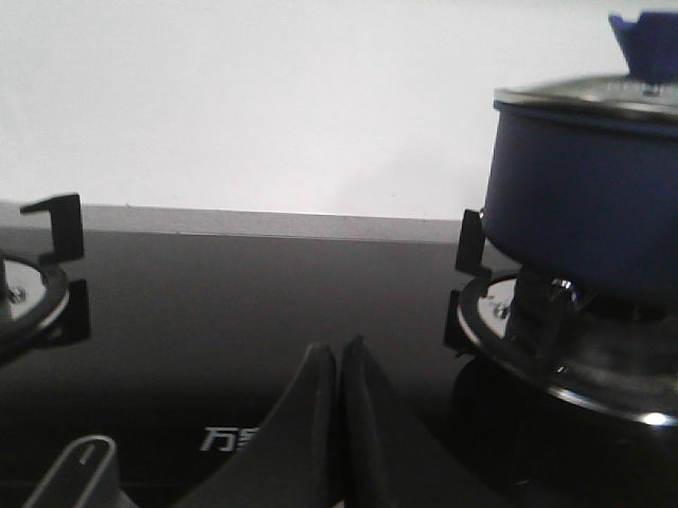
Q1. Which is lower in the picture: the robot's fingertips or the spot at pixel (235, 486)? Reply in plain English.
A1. The spot at pixel (235, 486) is lower in the picture.

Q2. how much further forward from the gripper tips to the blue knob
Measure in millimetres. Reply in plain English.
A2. Along the tool axis, the blue knob sits beyond the tool tip by 191 mm.

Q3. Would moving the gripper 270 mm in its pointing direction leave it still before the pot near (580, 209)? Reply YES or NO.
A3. NO.

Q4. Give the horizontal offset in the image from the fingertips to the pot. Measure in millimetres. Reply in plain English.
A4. The sideways correction needed to align the end effector with the pot is 120 mm to the right.

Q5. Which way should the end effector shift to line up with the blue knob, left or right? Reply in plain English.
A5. Compared with the jaws, the blue knob is off to the right.

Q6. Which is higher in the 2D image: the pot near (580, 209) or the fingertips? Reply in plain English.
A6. In the 2D image, the pot near (580, 209) appears higher than the fingertips.

